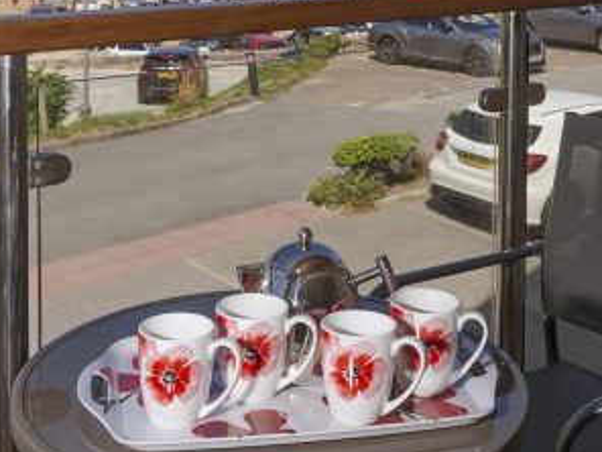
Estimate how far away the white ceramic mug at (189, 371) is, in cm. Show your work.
Opposite edges: (184, 311), (184, 430)
Actual span ≈ 12.3 cm
Span in the image = 430 - 311 = 119 px
Focal length ≈ 1140 px
Depth = focal length · actual span / span in the image = 1140 · 12.3 / 119 = 117.8 cm
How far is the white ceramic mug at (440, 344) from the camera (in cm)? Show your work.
Opposite edges: (428, 286), (428, 398)
Actual span ≈ 12.7 cm
Span in the image = 398 - 286 = 112 px
Depth = focal length · actual span / span in the image = 1140 · 12.7 / 112 = 129.3 cm
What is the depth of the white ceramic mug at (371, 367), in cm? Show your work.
Opposite edges: (362, 309), (362, 426)
Actual span ≈ 12.5 cm
Span in the image = 426 - 309 = 117 px
Depth = focal length · actual span / span in the image = 1140 · 12.5 / 117 = 121.8 cm
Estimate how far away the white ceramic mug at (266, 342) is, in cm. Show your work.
Opposite edges: (257, 292), (257, 404)
Actual span ≈ 12.2 cm
Span in the image = 404 - 292 = 112 px
Depth = focal length · actual span / span in the image = 1140 · 12.2 / 112 = 124.2 cm
